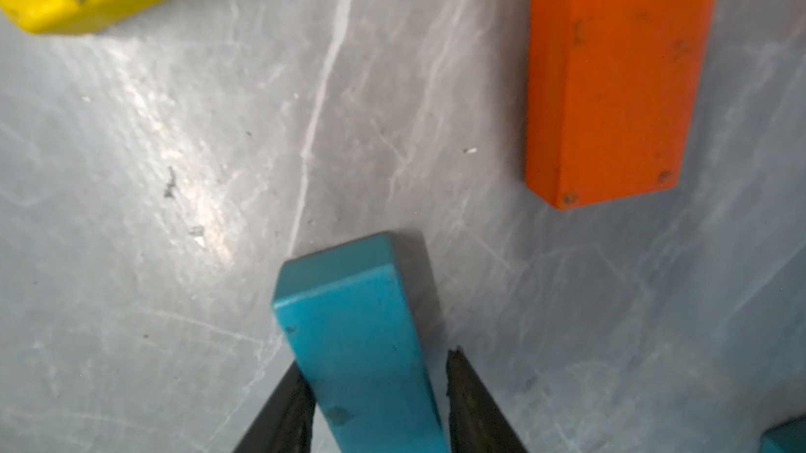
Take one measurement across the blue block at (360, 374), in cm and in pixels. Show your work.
Real span: about 2.9 cm
Endpoints: (311, 388), (422, 357)
Span in pixels = sqrt((422 - 311)^2 + (388 - 357)^2) = 115 px
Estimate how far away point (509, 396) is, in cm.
11.4
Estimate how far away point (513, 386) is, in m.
0.112
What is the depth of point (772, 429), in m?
0.139
